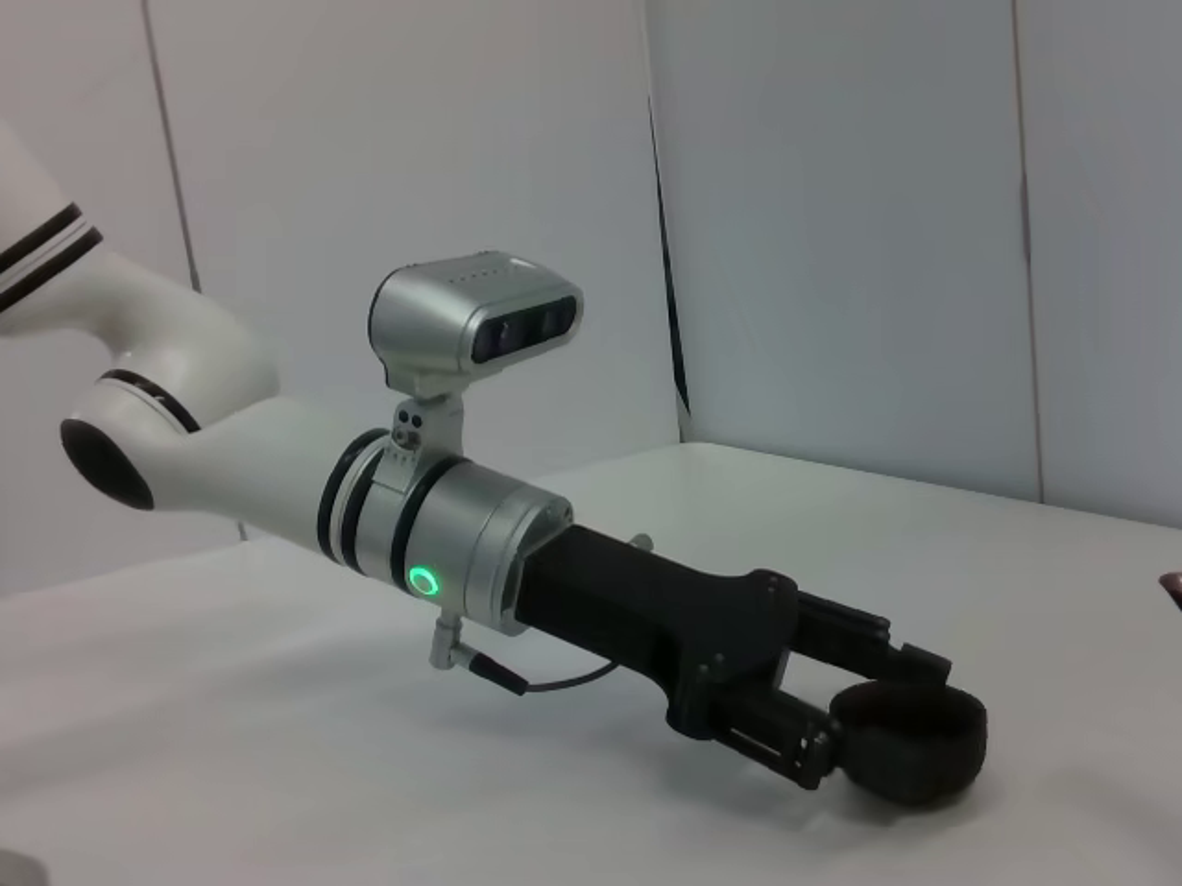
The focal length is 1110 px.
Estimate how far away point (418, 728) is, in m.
0.488
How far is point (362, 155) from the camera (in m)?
0.859
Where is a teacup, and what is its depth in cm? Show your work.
Pixel: (905, 742)
Endpoints: (839, 744), (987, 744)
Size in the image = 987 − 839 = 148 px
Actual size ≈ 5.1 cm
Distance = focal length × actual size ÷ size in the image = 1110 × 5.1 ÷ 148 = 38.2 cm
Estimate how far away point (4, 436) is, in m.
0.776
